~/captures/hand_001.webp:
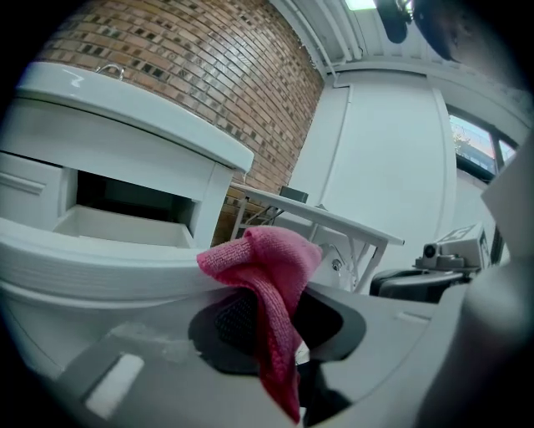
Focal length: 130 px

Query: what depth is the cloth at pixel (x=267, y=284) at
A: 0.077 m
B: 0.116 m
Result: A
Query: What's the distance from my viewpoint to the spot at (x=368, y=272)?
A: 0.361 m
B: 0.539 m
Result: A
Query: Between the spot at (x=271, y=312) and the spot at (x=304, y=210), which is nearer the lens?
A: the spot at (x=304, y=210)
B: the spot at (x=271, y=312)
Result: B
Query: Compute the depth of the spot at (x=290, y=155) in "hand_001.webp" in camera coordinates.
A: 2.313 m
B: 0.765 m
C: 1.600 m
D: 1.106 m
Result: D
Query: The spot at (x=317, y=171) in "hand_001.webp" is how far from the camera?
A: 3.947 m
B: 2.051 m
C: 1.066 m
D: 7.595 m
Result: C
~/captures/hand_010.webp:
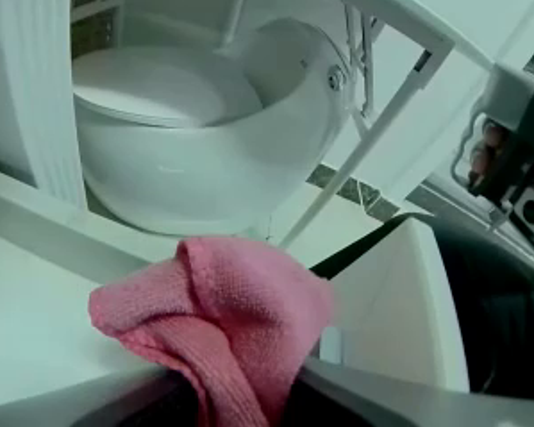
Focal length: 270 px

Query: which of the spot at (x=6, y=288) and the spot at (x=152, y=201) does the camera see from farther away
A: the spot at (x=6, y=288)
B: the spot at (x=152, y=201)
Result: B
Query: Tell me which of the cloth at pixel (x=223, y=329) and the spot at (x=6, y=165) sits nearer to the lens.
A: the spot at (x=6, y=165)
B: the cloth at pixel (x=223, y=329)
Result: B
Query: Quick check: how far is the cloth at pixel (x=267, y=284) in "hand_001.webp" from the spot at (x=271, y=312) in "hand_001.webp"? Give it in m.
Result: 0.019 m.
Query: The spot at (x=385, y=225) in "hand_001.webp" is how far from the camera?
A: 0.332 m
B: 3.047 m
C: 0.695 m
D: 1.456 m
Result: C
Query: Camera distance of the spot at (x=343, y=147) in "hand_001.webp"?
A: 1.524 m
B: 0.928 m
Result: B
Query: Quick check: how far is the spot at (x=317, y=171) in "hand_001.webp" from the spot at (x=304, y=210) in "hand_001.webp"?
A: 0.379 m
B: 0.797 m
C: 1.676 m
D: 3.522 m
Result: B
